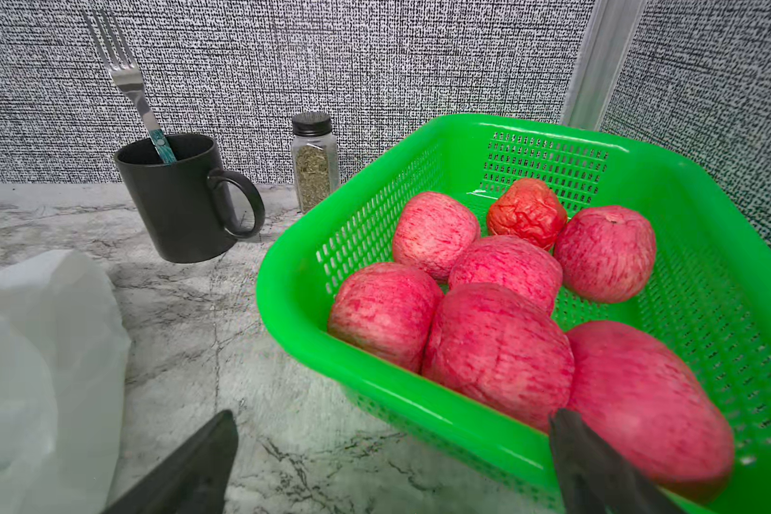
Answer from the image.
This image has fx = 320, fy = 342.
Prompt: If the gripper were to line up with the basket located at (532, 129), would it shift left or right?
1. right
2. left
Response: 1

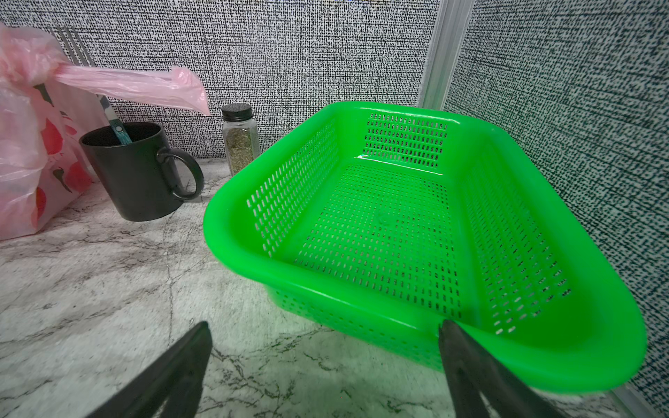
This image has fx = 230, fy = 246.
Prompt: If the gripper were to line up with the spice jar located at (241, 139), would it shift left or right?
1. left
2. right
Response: 1

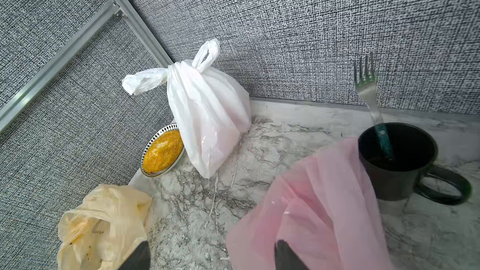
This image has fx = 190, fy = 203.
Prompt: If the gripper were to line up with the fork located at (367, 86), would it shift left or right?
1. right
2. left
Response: 1

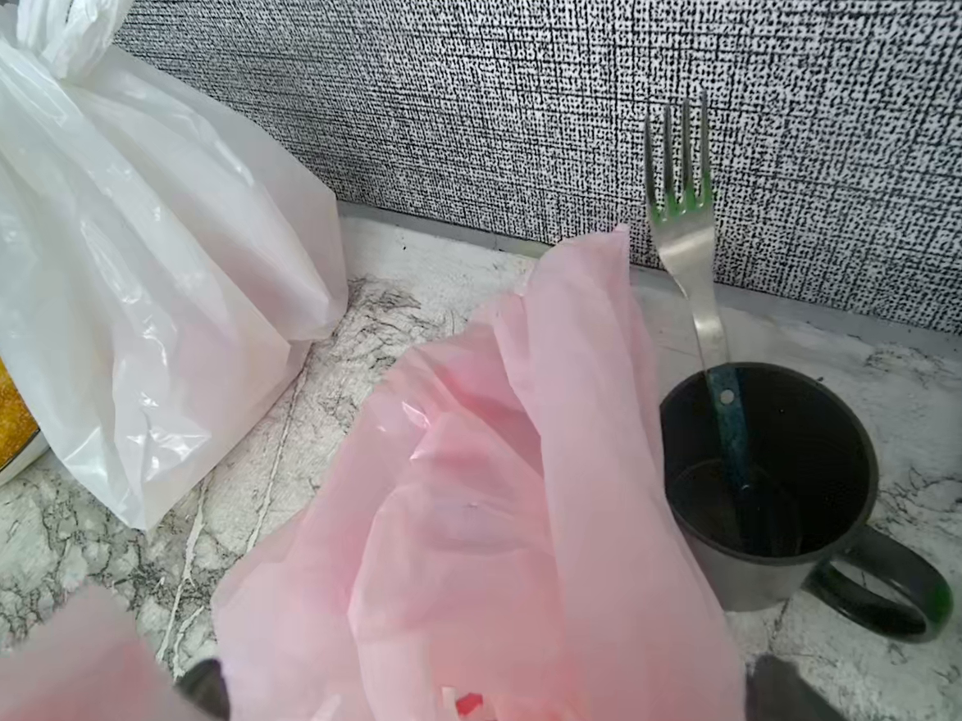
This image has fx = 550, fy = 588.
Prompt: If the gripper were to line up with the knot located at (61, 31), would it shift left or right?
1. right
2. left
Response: 2

